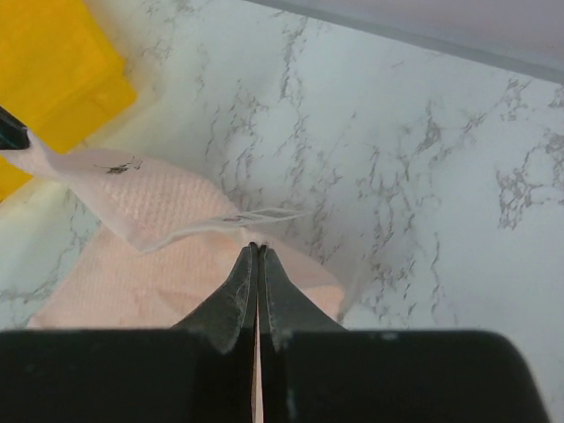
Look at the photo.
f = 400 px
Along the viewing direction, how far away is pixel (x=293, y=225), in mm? 348 mm.
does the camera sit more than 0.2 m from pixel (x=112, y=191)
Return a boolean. True
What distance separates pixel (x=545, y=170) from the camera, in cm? 31.7 cm.
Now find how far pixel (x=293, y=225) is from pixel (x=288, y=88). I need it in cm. 14.5 cm.
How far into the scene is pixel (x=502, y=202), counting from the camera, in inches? 12.4 in.
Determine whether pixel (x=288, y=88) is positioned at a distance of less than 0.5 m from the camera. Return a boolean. True
